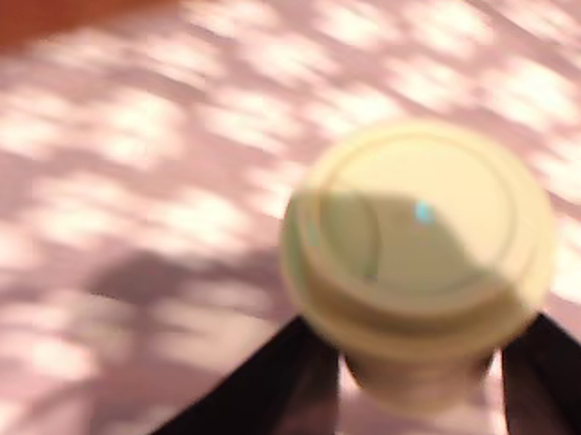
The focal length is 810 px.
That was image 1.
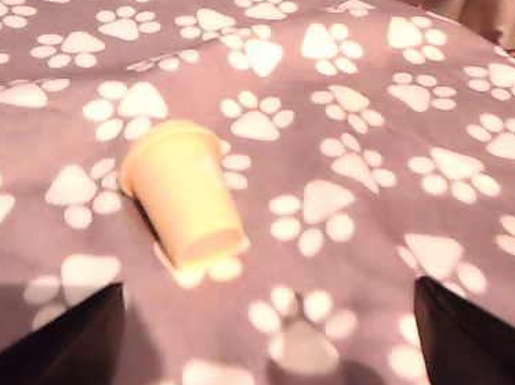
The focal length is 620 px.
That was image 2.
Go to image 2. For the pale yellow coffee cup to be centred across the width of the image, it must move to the right.
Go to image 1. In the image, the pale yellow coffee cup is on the right.
